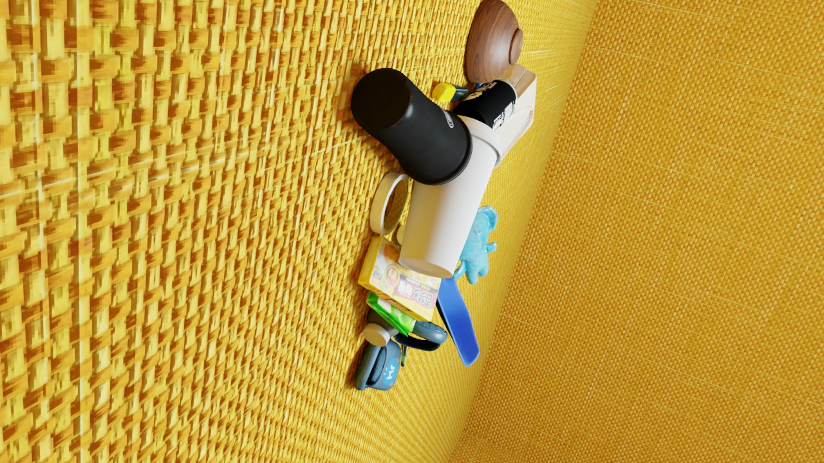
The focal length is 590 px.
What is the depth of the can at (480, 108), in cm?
106.6
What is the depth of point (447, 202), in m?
0.811
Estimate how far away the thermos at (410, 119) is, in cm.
73.2
